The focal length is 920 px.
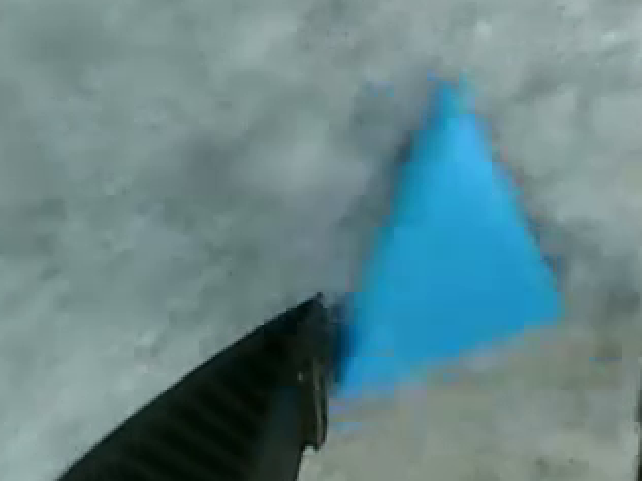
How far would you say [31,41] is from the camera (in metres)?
0.098

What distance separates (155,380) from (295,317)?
0.025 m

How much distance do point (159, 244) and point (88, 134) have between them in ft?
0.056

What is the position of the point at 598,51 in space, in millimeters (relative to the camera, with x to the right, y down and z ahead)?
(31, -21, 102)

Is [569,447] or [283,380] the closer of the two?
[283,380]

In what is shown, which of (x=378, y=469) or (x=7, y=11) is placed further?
(x=378, y=469)

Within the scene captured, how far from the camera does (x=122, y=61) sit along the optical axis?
0.328 feet

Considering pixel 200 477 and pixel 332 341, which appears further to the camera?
pixel 332 341

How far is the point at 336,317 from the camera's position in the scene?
0.407 feet

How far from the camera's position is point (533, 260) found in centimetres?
11.1

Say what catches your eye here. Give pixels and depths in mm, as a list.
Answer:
- light blue triangle (447, 238): 108 mm
- carpet (17, 15): 96 mm

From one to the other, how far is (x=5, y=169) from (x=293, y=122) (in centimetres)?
3.4

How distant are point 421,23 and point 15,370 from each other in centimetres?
7.1

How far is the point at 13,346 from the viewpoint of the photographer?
124 millimetres

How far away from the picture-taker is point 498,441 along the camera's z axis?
0.464 ft

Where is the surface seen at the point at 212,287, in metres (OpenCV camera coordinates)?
(-0.014, 0.006, 0.119)

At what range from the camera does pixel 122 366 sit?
0.127m

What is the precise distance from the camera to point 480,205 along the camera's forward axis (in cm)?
10.6
